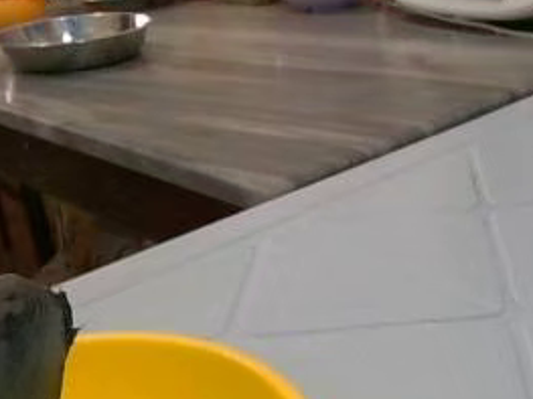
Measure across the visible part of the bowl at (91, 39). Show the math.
True size ≈ 13.3 cm
Edge pixels: (4, 52), (144, 32)
Size in the image = sqrt((144 - 4)^2 + (52 - 32)^2) = 141 px
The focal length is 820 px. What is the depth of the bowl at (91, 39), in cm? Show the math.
Distance from the camera = focal length * true size / size in the image = 820 * 13.3 / 141 = 77.3 cm
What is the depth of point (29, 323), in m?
0.088
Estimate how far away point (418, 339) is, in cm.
30.4
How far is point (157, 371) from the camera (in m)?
0.210
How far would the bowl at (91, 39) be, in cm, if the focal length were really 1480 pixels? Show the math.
Distance from the camera = focal length * true size / size in the image = 1480 * 13.3 / 141 = 139.6 cm
